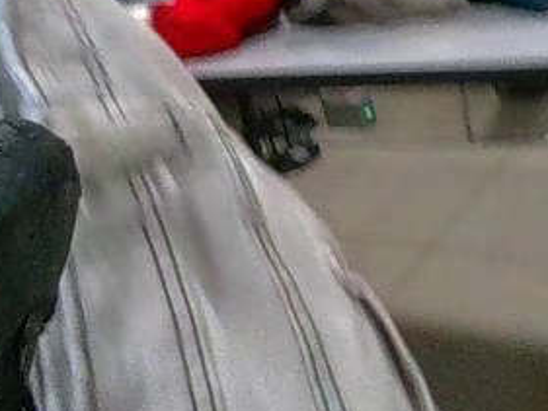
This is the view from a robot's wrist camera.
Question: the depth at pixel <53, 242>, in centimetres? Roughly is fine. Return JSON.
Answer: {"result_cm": 9}

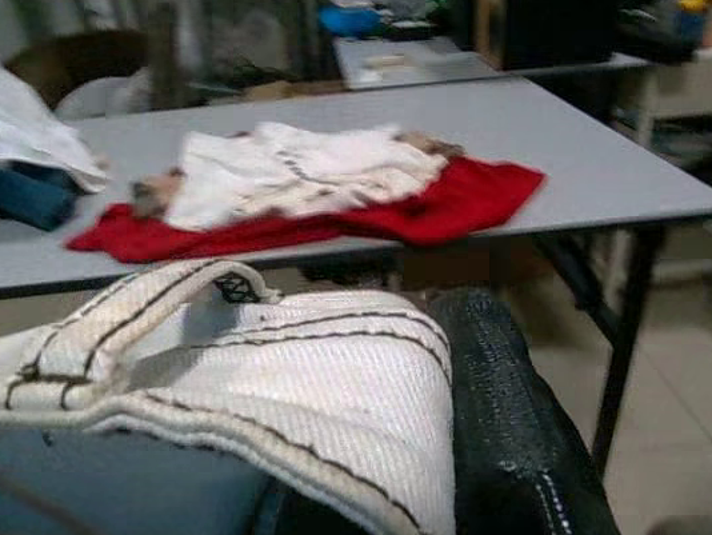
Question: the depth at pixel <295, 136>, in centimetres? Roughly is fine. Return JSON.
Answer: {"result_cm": 85}

